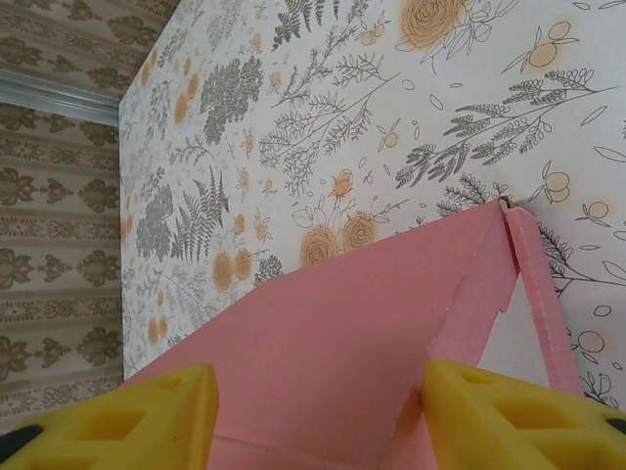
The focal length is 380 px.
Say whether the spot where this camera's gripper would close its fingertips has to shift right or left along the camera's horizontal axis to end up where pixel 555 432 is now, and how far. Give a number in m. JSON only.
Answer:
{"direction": "right", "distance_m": 0.037}

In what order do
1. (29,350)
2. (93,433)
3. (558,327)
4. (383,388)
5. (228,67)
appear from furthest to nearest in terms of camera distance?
(29,350), (228,67), (558,327), (383,388), (93,433)

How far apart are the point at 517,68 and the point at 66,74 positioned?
77.3 cm

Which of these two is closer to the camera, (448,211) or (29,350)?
(448,211)

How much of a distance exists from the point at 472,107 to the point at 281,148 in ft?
0.554

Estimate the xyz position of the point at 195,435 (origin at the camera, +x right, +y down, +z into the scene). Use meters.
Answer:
(-0.025, 0.042, 0.079)

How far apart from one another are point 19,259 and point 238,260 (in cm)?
49.6

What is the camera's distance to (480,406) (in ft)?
0.221

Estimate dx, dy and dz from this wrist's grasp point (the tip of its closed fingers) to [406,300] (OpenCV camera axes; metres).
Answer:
(0.030, -0.013, 0.040)

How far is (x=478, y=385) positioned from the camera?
0.076 m

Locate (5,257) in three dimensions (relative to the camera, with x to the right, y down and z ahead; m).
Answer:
(-0.510, 0.037, 0.620)

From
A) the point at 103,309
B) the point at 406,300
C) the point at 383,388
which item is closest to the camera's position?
the point at 383,388

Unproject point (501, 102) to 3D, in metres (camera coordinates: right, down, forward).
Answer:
(0.093, -0.066, 0.190)

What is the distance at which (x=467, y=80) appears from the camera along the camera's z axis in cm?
20.3

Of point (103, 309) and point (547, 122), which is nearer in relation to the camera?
point (547, 122)

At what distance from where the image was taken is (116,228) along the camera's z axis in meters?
0.745

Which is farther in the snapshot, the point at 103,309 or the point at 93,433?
the point at 103,309

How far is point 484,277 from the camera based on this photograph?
0.457 feet

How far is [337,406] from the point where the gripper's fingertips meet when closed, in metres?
0.013

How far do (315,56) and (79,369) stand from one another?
0.654m

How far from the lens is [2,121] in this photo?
2.168 ft

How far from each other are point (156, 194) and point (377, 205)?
40.2 cm

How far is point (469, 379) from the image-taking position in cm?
8.1

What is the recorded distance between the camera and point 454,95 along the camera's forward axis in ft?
0.684

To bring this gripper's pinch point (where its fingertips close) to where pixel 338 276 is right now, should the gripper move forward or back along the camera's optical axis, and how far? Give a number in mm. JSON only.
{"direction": "forward", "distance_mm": 103}

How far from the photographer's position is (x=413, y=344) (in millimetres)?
108

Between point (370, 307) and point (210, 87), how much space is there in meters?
0.376
